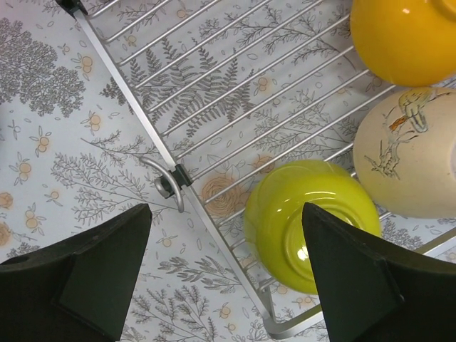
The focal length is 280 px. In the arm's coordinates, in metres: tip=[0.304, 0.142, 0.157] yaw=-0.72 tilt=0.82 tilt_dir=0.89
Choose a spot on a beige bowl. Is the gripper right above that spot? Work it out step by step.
Beige bowl: pixel (404, 149)
Spot straight below the gripper: (233, 184)
Gap right in the picture ~ 0.123 m
Gap up in the picture ~ 0.033 m
Picture right, in the arm's axes = (cos(yaw), sin(yaw)) = (cos(-0.72), sin(-0.72)) = (0.752, -0.659)
Picture up, in the arm's axes = (-sin(yaw), cos(yaw)) = (0.659, 0.752)
Move = gap right * picture right + gap up * picture up = 0.123 * (0.752, -0.659) + 0.033 * (0.659, 0.752) = (0.114, -0.056) m
Target = tip + move = (0.304, 0.142) + (0.114, -0.056) = (0.418, 0.086) m
Distance to move = sqrt(0.114**2 + (-0.056)**2) = 0.127 m
Lined up (within 0.02 m)? 0.127 >= 0.02, so no
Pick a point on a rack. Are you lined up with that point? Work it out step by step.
Rack: pixel (178, 182)
Spot straight below the gripper: (233, 184)
Gap right in the picture ~ -0.042 m
Gap up in the picture ~ 0.008 m
Picture right, in the arm's axes = (cos(yaw), sin(yaw)) = (cos(-0.72), sin(-0.72)) = (0.752, -0.659)
Picture up, in the arm's axes = (-sin(yaw), cos(yaw)) = (0.659, 0.752)
Move = gap right * picture right + gap up * picture up = -0.042 * (0.752, -0.659) + 0.008 * (0.659, 0.752) = (-0.026, 0.034) m
Target = tip + move = (0.304, 0.142) + (-0.026, 0.034) = (0.278, 0.176) m
Distance to move = sqrt((-0.026)**2 + 0.034**2) = 0.043 m
Lined up (within 0.02 m)? 0.043 >= 0.02, so no
